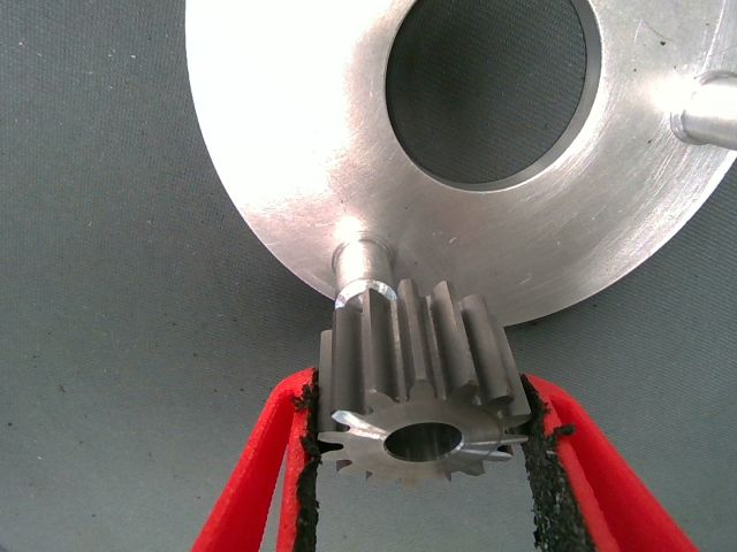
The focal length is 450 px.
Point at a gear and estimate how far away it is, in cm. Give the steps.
Location: (423, 401)
Edges: (319, 381), (521, 381)
Apparent size = 521 − 319 = 202 px
Actual size ≈ 3.8 cm
Depth = focal length × actual size / apparent size = 450 × 3.8 / 202 = 8.5 cm
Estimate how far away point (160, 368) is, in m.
0.141
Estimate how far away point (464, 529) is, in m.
0.193
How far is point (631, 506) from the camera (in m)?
0.063
